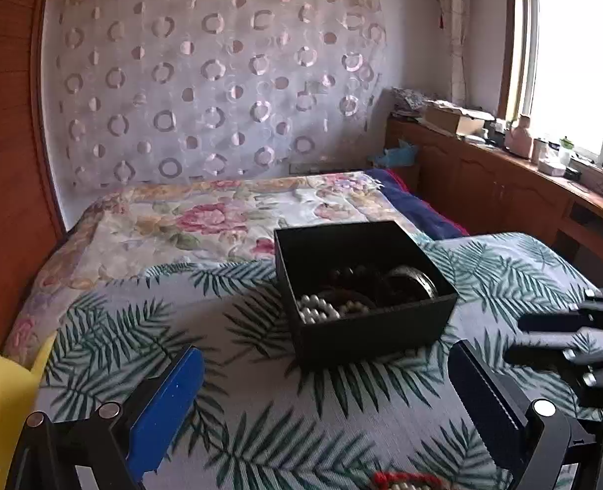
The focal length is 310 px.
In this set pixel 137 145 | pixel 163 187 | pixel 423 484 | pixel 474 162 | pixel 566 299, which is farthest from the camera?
pixel 137 145

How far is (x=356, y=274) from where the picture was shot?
0.290 m

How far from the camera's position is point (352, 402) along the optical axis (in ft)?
0.640

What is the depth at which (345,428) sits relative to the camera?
0.177m

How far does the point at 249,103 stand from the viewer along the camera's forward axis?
1.837m

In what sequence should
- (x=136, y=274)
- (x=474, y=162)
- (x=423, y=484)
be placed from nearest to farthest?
(x=423, y=484), (x=136, y=274), (x=474, y=162)

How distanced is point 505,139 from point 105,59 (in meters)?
2.540

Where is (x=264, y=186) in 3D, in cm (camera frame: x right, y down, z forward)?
(-16.9, -26.2, 134.1)

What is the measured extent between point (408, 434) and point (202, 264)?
0.691 m

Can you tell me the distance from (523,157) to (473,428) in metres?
1.704

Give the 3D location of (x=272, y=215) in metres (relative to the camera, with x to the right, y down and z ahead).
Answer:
(-0.108, -0.110, 1.113)

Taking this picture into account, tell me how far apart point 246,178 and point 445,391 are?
204.4 centimetres

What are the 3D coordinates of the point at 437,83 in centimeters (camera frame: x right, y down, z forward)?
(99.2, -123.9, 190.0)

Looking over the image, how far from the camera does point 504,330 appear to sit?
24.4cm

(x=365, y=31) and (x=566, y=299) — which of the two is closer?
(x=566, y=299)

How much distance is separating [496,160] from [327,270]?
144.0 cm

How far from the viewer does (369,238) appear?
31.0cm

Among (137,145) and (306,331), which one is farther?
(137,145)

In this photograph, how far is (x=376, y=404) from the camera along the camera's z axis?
0.631 feet

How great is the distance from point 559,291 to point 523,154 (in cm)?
145.2

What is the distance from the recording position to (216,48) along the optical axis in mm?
1579

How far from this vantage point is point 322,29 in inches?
65.68

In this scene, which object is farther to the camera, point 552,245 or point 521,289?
point 552,245
